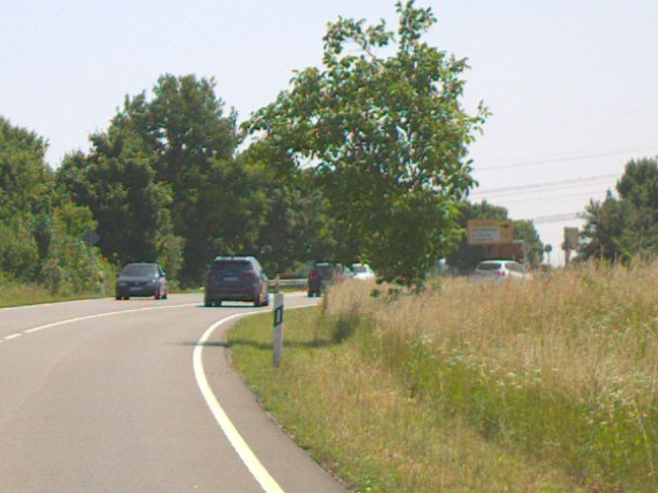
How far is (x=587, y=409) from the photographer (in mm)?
27678

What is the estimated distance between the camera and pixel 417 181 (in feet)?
203

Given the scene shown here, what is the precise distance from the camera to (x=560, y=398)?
29222mm

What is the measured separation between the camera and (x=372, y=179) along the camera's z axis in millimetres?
61299

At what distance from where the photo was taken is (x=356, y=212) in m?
65.3

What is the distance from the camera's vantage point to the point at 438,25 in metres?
63.4

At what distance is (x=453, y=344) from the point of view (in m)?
40.1

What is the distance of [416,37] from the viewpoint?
6357cm
